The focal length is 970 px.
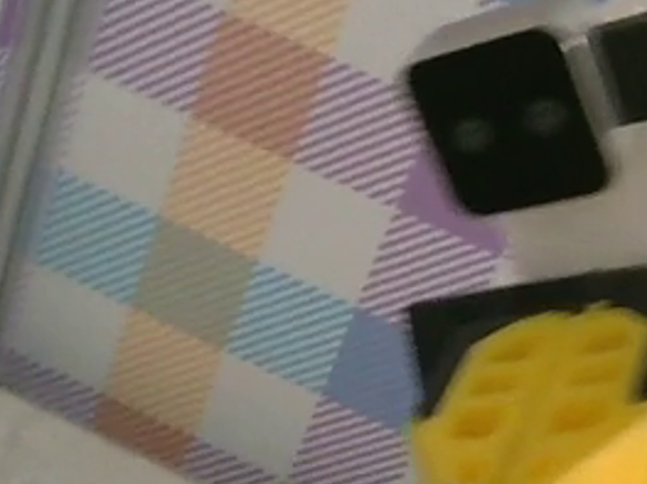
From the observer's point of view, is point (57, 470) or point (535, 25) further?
point (57, 470)

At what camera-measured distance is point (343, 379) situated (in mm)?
796

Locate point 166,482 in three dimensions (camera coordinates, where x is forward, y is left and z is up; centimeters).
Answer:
(77.4, 11.6, -18.3)

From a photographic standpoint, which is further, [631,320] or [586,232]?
[586,232]

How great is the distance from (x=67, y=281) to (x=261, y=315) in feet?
0.560

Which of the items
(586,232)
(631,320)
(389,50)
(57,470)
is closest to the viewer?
(631,320)

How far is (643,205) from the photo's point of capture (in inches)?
8.45

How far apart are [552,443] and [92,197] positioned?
698 mm

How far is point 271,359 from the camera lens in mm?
811

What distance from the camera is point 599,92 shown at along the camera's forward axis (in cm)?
20.0

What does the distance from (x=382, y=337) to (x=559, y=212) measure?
0.559 metres

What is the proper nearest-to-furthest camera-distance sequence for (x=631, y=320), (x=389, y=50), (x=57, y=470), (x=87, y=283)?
(x=631, y=320), (x=389, y=50), (x=57, y=470), (x=87, y=283)

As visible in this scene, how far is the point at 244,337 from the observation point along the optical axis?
0.813 m

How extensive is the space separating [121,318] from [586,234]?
664 millimetres

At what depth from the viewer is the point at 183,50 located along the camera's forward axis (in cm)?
75.1

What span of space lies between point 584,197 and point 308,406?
0.625 m

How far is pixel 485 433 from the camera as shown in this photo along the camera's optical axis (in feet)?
0.581

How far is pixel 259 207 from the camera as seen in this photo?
0.773 metres

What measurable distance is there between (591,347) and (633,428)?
0.111ft

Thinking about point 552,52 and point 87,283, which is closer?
point 552,52

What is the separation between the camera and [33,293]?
0.863m

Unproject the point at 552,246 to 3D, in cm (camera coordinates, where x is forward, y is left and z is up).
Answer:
(22.7, -5.5, -0.1)

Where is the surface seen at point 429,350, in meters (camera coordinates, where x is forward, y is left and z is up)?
(0.231, -0.026, -0.026)
